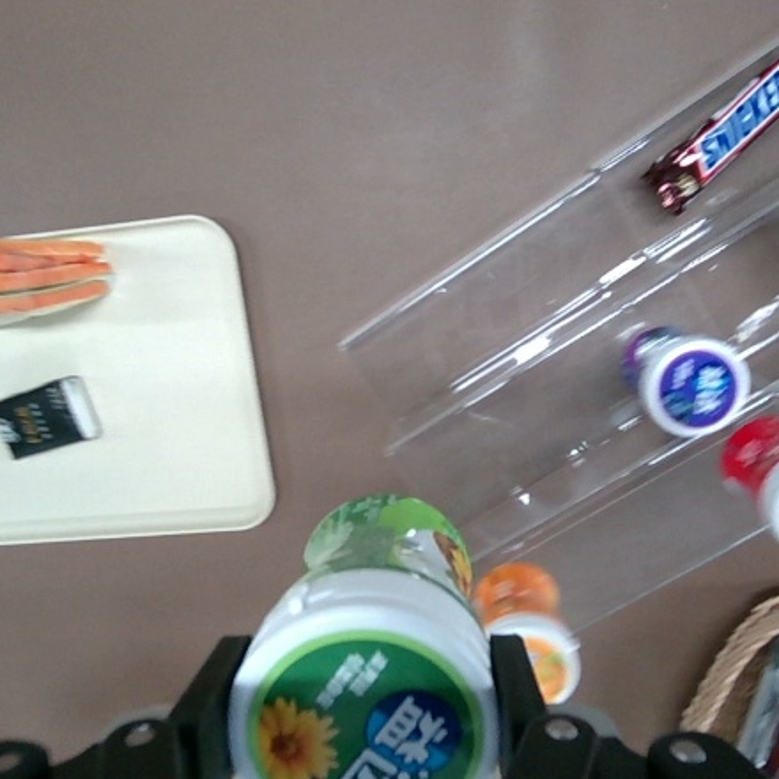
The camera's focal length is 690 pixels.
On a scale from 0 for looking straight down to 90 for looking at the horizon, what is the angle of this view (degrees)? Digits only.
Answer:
13
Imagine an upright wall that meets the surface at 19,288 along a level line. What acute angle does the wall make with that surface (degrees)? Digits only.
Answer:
25
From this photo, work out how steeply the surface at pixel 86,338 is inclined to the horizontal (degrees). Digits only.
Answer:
1
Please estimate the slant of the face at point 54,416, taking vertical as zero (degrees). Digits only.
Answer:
85
